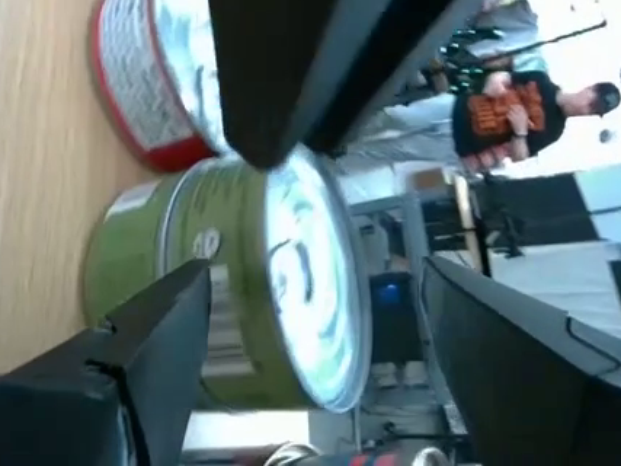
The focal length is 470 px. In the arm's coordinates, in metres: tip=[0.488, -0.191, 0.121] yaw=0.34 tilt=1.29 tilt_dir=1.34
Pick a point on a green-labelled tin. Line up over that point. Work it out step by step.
Green-labelled tin: pixel (224, 284)
Spot straight below the gripper: (259, 292)
Gap right in the image: about -0.002 m
Gap up in the image: about 0.003 m
Image right, in the arm's axes = (cos(yaw), sin(yaw)) = (cos(0.34), sin(0.34)) = (0.943, 0.333)
Image up, in the arm's axes = (-sin(yaw), cos(yaw)) = (-0.333, 0.943)
Move = gap right * image right + gap up * image up = -0.002 * (0.943, 0.333) + 0.003 * (-0.333, 0.943) = (-0.003, 0.002) m
Goal = tip + move = (0.488, -0.191) + (-0.003, 0.002) = (0.485, -0.189) m
Distance to move = sqrt((-0.003)^2 + 0.002^2) = 0.004 m
Lined up before moving (within 0.02 m)? 0.004 < 0.02, so yes
